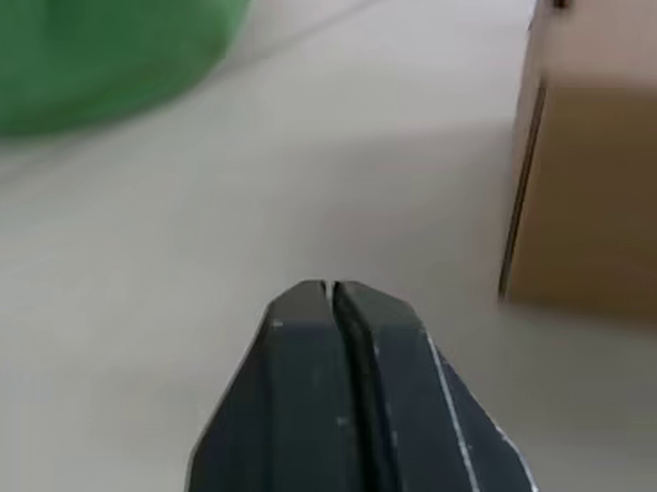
What depth would a depth sensor at the camera report for the spot at pixel <0, 118>?

234 millimetres

Which is the far one, the spot at pixel <6, 79> or the spot at pixel <494, 485>?

the spot at pixel <6, 79>

How far does the camera sit from the spot at pixel <221, 74>?

284 millimetres

what's the real distance the spot at pixel <348, 364> to the spot at pixel <221, 74>

231 millimetres

Has the spot at pixel <348, 364> got more than 160 millimetres of space between it and the camera?

no

Need depth of the spot at pixel <448, 410> from the camera.

65 millimetres

Give the depth of the spot at pixel <385, 449> relative to the camera.

61 millimetres

